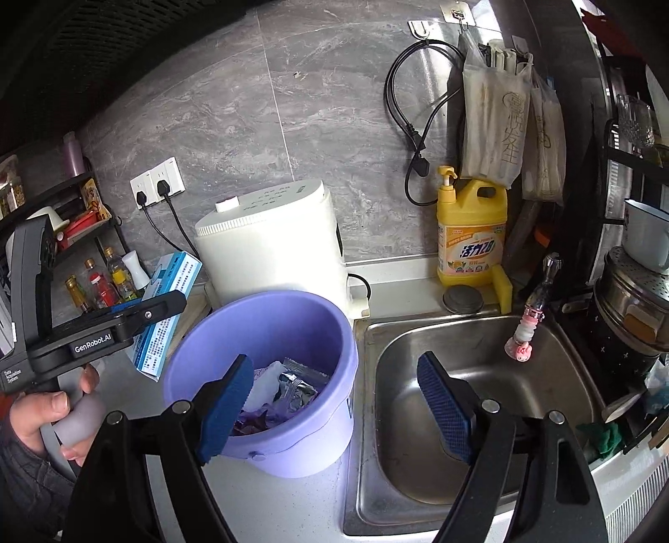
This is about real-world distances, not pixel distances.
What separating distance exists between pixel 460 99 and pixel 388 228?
1.034ft

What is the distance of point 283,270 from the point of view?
0.316 meters

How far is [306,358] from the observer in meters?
0.334

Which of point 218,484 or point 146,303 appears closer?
point 146,303

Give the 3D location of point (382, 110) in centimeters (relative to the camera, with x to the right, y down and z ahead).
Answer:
(8.8, -32.3, 38.3)

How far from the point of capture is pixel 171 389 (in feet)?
0.641

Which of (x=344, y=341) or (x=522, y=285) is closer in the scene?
(x=344, y=341)

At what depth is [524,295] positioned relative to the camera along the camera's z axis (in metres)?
0.412

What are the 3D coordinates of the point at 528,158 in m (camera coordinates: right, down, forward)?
(0.346, -0.229, 0.316)

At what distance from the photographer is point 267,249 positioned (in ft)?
0.988

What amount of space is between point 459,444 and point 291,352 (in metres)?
0.288

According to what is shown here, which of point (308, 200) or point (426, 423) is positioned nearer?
point (308, 200)

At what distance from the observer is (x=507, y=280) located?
393 mm

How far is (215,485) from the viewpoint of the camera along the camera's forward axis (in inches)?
9.44

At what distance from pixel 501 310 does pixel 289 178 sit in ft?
1.585

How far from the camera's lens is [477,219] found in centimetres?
39.9

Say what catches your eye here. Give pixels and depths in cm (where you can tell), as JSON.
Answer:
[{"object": "steel sink", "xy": [468, 376]}, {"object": "dish rack", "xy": [631, 161]}, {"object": "purple bucket", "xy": [293, 443], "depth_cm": 15.5}, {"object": "yellow detergent bottle", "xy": [471, 234], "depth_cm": 41.7}, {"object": "white appliance", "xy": [272, 247], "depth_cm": 30.0}]

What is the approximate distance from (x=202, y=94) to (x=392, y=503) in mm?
744
